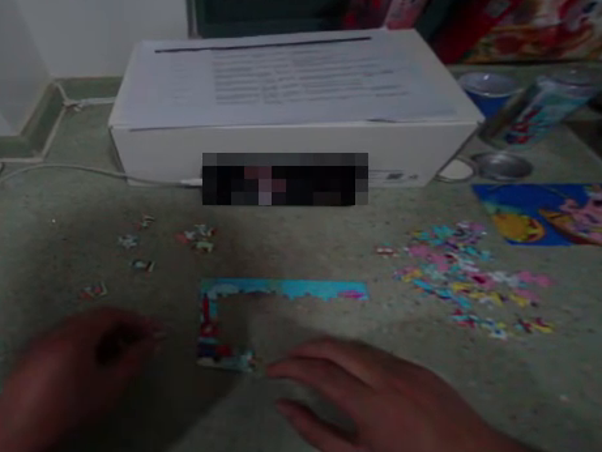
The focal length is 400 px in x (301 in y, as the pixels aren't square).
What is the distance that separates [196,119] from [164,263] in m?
0.20

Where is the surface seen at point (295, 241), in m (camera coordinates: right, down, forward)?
(-0.009, 0.021, 0.447)

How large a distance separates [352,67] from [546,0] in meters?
0.26

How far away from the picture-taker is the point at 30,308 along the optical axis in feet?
1.13

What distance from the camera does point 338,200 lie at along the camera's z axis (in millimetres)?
455

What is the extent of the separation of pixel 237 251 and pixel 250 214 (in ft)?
0.20

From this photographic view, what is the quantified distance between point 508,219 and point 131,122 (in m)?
0.41

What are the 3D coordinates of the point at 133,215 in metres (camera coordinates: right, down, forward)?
(-0.187, -0.013, 0.432)

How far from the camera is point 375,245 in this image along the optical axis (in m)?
0.46

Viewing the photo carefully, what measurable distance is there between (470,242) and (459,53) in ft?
1.19

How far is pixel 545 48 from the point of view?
0.58m

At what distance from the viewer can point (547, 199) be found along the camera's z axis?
537mm

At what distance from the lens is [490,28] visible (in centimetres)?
58.5

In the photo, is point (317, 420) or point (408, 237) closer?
point (317, 420)

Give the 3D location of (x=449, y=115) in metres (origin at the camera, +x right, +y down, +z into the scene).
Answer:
(0.126, -0.134, 0.421)

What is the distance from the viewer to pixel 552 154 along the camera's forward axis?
0.59 m

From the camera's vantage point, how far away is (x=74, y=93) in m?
0.54

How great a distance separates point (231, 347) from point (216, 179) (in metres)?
0.23

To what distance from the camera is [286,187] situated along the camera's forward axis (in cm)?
45.3
